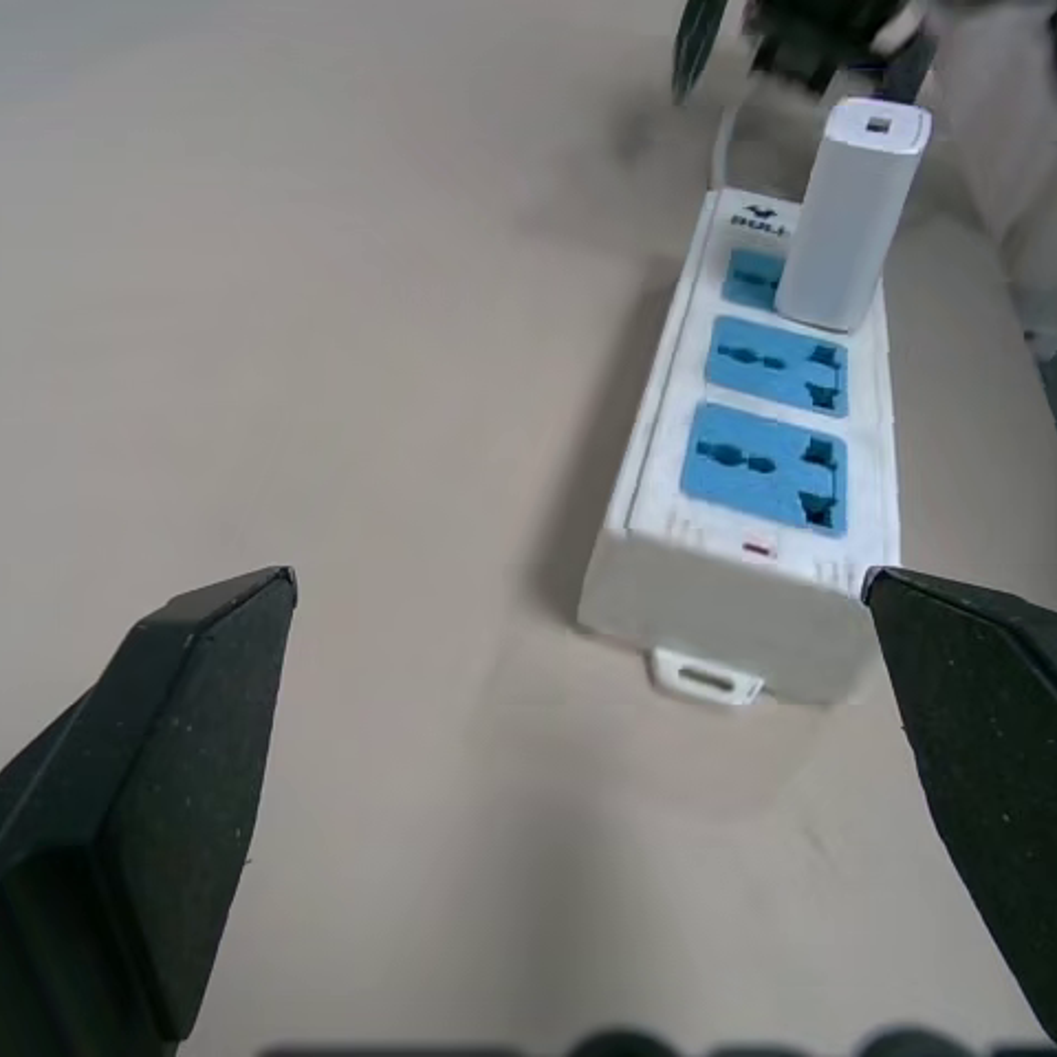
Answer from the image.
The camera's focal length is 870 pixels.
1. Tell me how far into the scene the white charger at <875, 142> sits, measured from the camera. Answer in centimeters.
Estimated at 19.6cm.
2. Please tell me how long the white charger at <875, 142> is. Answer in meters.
Best guess, 0.055m.
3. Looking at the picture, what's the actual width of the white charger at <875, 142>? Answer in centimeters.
Best guess: 2.2cm.
